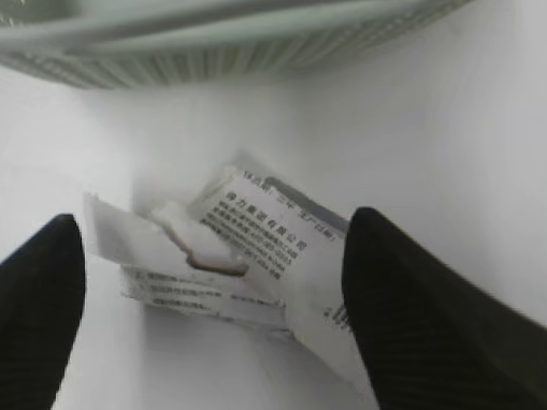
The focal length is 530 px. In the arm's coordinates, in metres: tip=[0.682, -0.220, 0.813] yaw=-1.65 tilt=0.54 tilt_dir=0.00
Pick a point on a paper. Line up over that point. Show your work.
Paper: at (240, 253)
Spot straight below the gripper: (218, 241)
Error right in the image: about 0.006 m
Error up in the image: about -0.005 m
Image right, in the arm's axes = (cos(yaw), sin(yaw)) = (cos(-1.65), sin(-1.65)) = (-0.079, -0.997)
Image up, in the arm's axes = (-sin(yaw), cos(yaw)) = (0.997, -0.079)
Move = error right * image right + error up * image up = 0.006 * (-0.079, -0.997) + (-0.005) * (0.997, -0.079) = (-0.005, -0.006) m
New position = tip + move = (0.682, -0.220) + (-0.005, -0.006) = (0.677, -0.226) m
Length of the move = sqrt((-0.005)^2 + (-0.006)^2) = 0.008 m
Lined up to begin with (within 0.02 m)? 0.008 < 0.02, so yes
